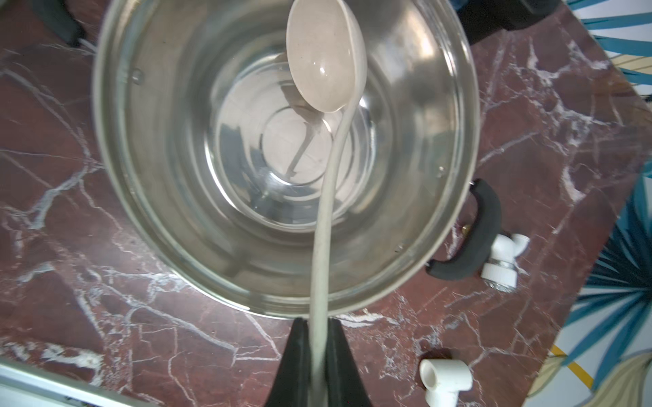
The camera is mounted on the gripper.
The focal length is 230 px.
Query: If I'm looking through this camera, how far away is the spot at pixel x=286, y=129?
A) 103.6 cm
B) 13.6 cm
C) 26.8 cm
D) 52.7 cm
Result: C
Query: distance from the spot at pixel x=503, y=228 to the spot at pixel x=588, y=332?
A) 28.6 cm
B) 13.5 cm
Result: A
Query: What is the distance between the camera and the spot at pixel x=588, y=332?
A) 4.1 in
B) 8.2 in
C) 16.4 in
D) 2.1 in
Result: C
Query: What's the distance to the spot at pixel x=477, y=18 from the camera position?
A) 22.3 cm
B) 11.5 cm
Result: A
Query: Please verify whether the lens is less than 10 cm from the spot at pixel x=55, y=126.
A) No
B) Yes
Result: A
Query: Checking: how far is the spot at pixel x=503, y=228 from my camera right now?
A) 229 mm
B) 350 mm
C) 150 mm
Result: B
